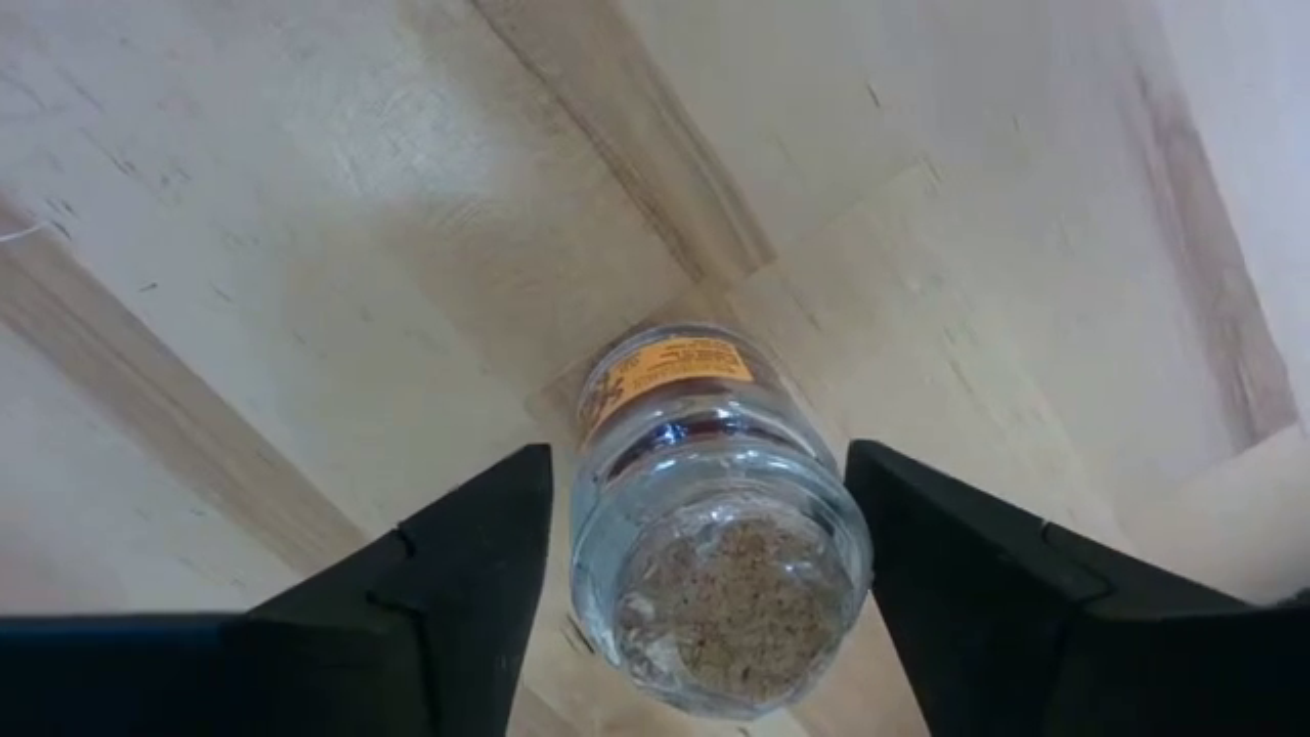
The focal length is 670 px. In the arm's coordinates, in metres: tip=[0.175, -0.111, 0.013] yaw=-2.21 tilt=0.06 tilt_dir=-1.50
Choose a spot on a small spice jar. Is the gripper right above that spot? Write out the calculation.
Small spice jar: pixel (721, 531)
Where the gripper would land: (714, 475)
Offset right in the image ≈ -0.004 m
Offset up in the image ≈ 0.010 m (as if seen from straight overhead; perspective puts the point's pixel below the landing spot)
Image right, in the arm's axes = (cos(yaw), sin(yaw)) = (cos(-2.21), sin(-2.21)) = (-0.597, -0.803)
Image up, in the arm's axes = (-sin(yaw), cos(yaw)) = (0.803, -0.597)
Move = offset right × image right + offset up × image up = -0.004 × (-0.597, -0.803) + 0.010 × (0.803, -0.597) = (0.010, -0.003) m
New position = tip + move = (0.175, -0.111) + (0.010, -0.003) = (0.185, -0.114) m
Length of the move = √(0.010² + (-0.003)²) = 0.010 m
Lined up (within 0.02 m)? 0.010 < 0.02, so yes
